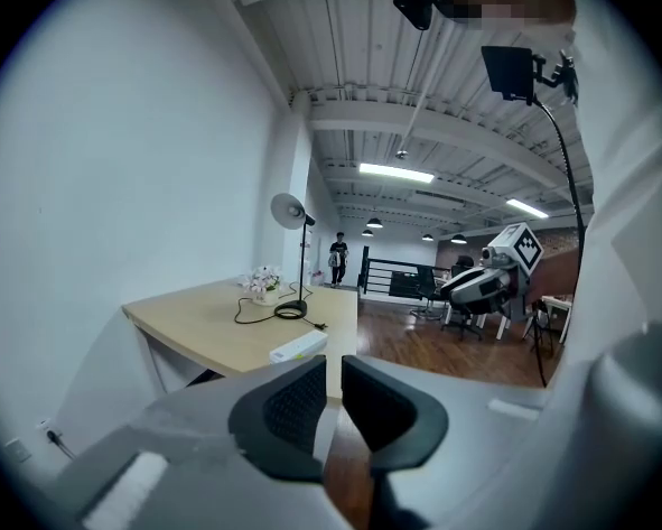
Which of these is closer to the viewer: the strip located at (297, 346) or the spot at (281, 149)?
The strip located at (297, 346)
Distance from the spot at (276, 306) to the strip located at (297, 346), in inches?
14.6 in
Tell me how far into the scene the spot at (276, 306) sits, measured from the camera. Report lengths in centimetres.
73.7 cm
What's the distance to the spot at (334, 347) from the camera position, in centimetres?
48.2 cm
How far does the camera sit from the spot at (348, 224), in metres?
4.850 m
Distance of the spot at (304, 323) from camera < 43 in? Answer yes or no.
Yes
